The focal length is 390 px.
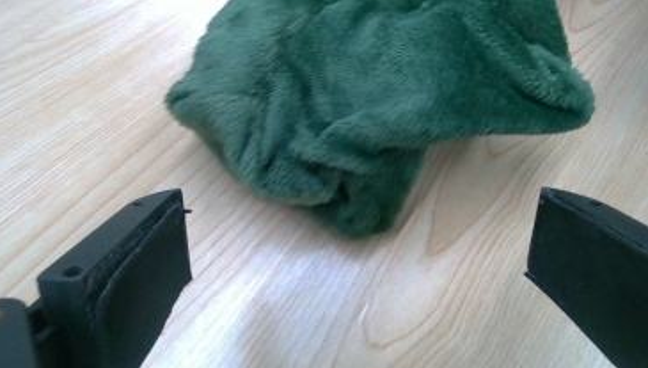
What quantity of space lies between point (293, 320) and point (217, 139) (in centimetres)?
7.2

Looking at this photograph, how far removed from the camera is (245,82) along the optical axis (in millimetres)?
131

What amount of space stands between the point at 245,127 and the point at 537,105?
96 mm

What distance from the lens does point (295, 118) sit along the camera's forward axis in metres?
0.13

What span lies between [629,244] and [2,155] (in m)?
0.23

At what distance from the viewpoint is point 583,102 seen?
127 mm

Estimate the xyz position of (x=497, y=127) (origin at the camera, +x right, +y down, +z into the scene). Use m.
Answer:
(0.054, -0.018, 0.120)

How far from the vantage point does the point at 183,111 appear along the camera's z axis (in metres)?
0.14

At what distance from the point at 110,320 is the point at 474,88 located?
113mm

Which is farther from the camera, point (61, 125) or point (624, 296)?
point (61, 125)

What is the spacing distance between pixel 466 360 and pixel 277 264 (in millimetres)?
77

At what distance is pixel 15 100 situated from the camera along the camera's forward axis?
18.7 centimetres

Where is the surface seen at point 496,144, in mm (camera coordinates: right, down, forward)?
(78, -18, 176)

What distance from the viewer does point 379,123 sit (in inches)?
4.62

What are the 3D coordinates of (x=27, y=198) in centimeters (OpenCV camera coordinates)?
(-13.0, 0.6, 16.4)

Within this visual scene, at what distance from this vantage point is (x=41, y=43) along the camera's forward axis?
0.669ft

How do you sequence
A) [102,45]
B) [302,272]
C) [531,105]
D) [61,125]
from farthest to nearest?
[102,45] > [61,125] > [302,272] > [531,105]

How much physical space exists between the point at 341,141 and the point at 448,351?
0.09 m

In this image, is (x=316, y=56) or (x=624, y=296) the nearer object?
(x=624, y=296)

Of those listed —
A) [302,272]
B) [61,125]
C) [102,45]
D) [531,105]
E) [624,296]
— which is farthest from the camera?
[102,45]

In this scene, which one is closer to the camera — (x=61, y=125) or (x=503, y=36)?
(x=503, y=36)

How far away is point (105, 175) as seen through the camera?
6.66 inches

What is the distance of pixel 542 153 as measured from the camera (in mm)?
174
